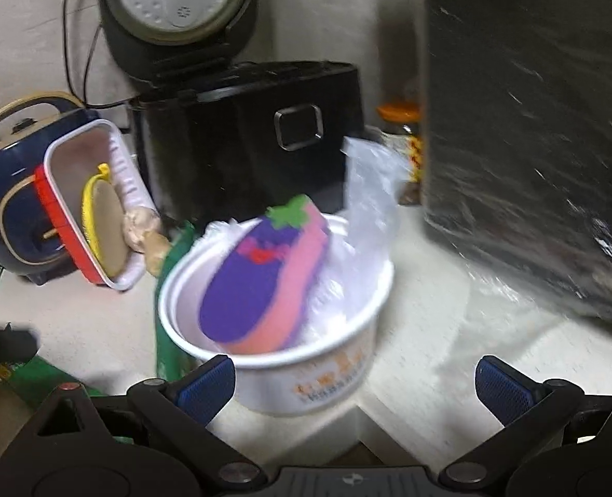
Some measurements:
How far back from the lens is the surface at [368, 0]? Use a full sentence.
The surface at [368, 0] has a depth from the camera of 45.5cm.
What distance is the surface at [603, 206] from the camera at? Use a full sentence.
Relative to the camera, the surface at [603, 206] sits at a depth of 19.1cm.
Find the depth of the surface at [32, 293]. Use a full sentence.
The surface at [32, 293] is at a depth of 41.2cm.
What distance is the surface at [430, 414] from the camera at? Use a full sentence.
From where the picture was taken, the surface at [430, 414] is about 22.0cm away.
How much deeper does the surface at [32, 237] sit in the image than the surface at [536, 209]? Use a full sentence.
Taking the surface at [536, 209] as the reference, the surface at [32, 237] is farther away by 13.3cm.
